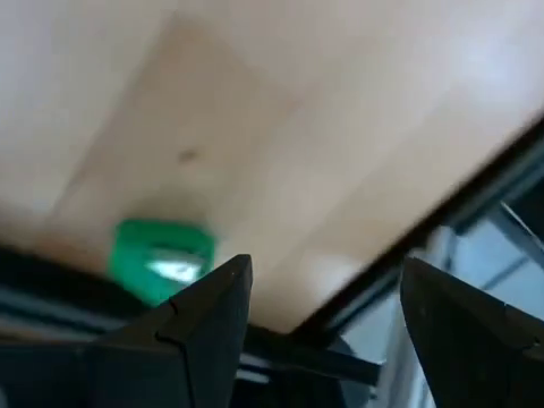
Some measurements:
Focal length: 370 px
Of the two, the spot at (508, 333) and the spot at (110, 42), the one nearest the camera is the spot at (508, 333).
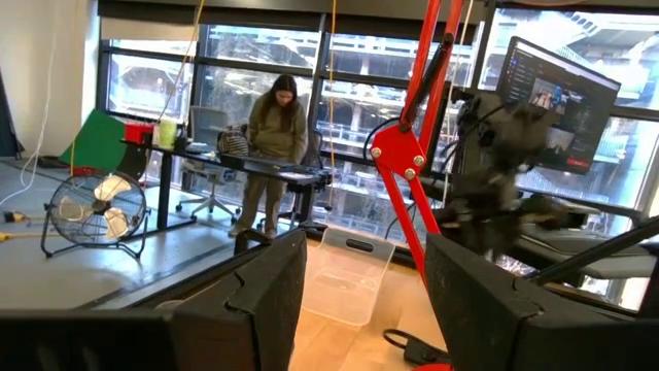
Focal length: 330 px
Of the two, the spot at (40, 294) and the spot at (215, 86), the one nearest the camera is the spot at (40, 294).
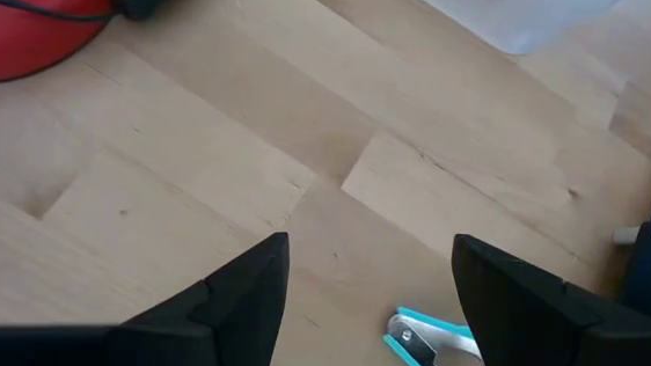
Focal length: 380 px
Of the two, the spot at (583, 72) and the spot at (75, 224), the one nearest the camera is the spot at (75, 224).
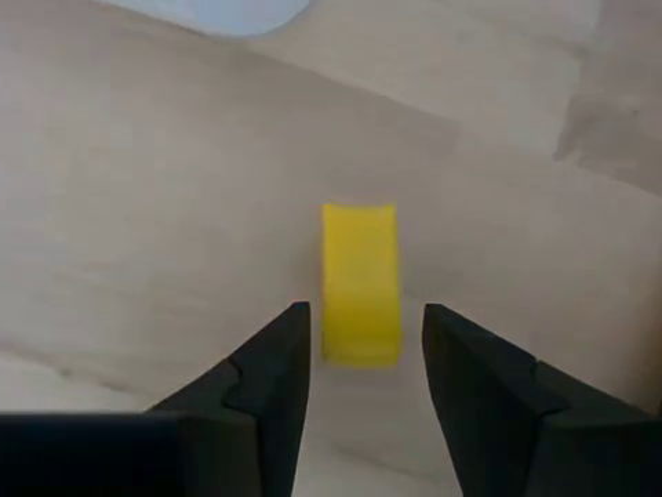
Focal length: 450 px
Of the two, the spot at (639, 439) and the spot at (218, 122), the one nearest the camera is the spot at (639, 439).
